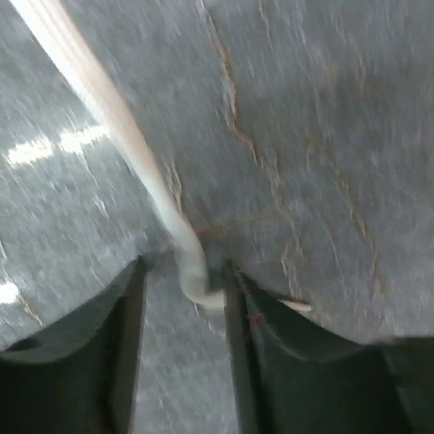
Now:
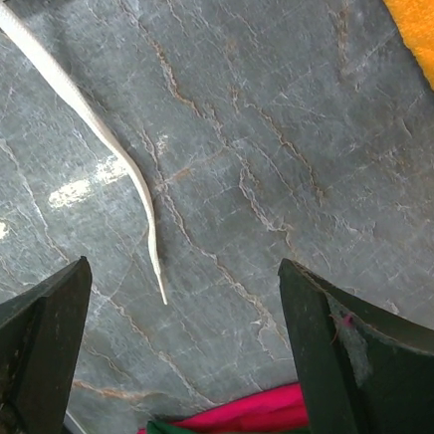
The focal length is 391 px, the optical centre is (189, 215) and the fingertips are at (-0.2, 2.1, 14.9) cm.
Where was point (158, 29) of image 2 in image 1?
[233, 30]
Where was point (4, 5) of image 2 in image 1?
out of view
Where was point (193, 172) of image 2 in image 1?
[226, 232]
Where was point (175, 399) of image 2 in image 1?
out of view
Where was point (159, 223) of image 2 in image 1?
[162, 283]
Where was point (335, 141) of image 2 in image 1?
[418, 231]
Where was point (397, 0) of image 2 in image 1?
out of view
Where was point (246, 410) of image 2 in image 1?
out of view
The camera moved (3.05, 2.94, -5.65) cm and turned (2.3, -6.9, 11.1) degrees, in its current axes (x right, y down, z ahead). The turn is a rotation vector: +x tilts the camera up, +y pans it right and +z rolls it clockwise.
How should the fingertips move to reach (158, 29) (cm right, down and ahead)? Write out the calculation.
Same point in image 1: (233, 30)
Lens distortion: small
Without the rotation = (233, 30) rotated by (-2.3, 6.9, -11.1) degrees = (245, 37)
Shift in x = 245 − 158 = 87 px
Pixels from centre = 245 − 189 = 56 px
Depth = (focal length × move right − pixels from centre × move ahead) ÷ shift = (391 × 3.05 − 56 × (-5.65)) ÷ 87 = (1192.55 − (-316.4)) ÷ 87 = 1508.95 ÷ 87 = 17.3 cm
Right of the camera = (x − centre x) × depth ÷ focal length = (158 − 189) × 17.3 ÷ 391 = -1.4 cm
Down from the camera = (y − centre y) × depth ÷ focal length = (29 − 215) × 17.3 ÷ 391 = -8.2 cm
From the fingertips = (right, down, depth) − fingertips = (-1.4, -8.2, 17.3) − (-0.2, 2.1, 14.9) = (-1.2, -10.3, 2.4) cm
Between the fingers? no
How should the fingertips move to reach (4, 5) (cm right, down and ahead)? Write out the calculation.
Same point in image 1: out of view, so can't triangulate
Estimated depth ≈ 14.6 cm
Right of the camera ≈ -7.0 cm
Down from the camera ≈ -8.0 cm
From the fingertips = (right, down, depth) − fingertips = (-7.0, -8.0, 14.6) − (-0.2, 2.1, 14.9) = (-6.8, -10.1, -0.3) cm
Between the fingers? no
